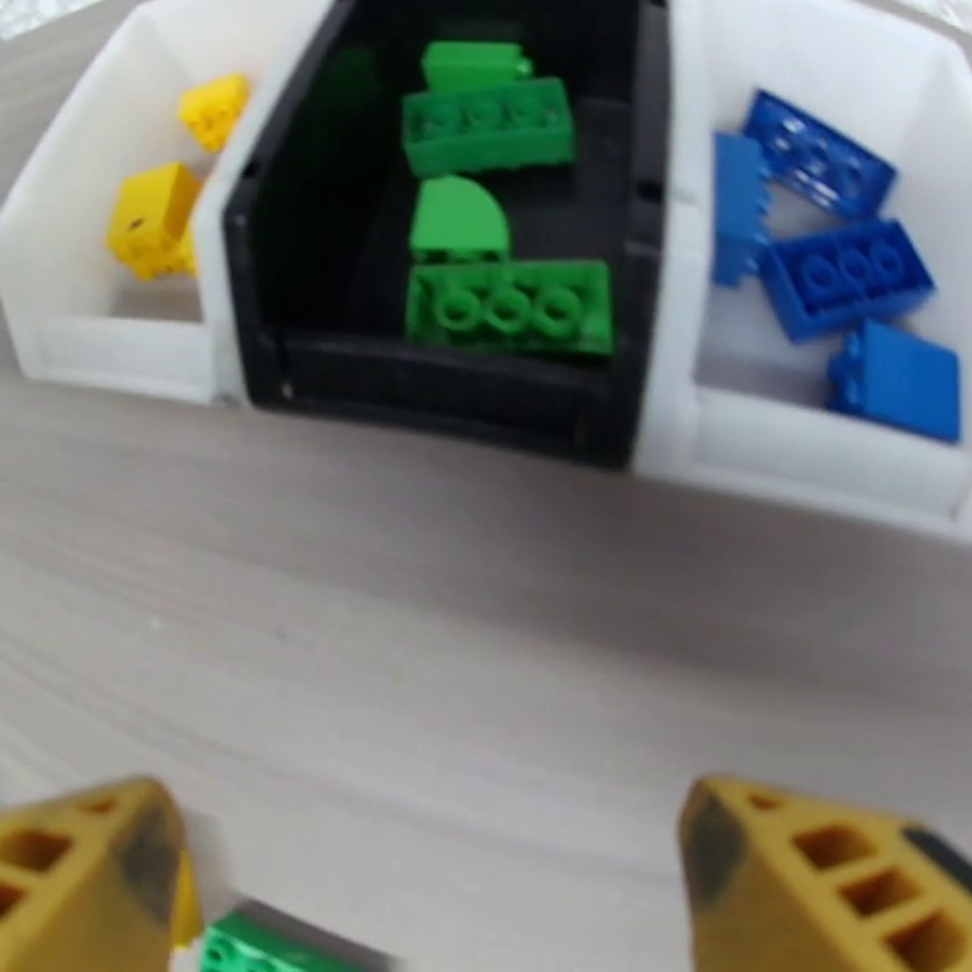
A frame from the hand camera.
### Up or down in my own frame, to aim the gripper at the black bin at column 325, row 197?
Up

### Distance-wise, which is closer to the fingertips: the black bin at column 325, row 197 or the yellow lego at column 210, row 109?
The black bin

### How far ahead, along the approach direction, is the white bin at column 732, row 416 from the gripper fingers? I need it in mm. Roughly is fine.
96 millimeters

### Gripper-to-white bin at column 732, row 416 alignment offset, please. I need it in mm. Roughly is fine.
74 millimeters to the right, 27 millimeters up

